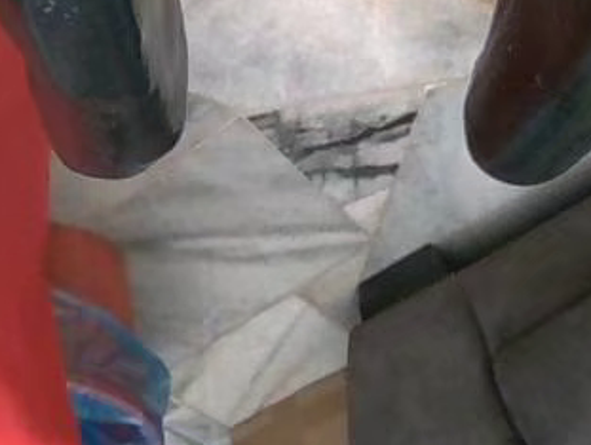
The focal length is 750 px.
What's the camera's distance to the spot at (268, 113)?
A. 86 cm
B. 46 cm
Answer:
A.
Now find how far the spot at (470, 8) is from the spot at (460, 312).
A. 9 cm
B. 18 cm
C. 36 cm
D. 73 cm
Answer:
C.
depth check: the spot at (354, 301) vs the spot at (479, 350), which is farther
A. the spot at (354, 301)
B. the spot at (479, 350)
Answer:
A.
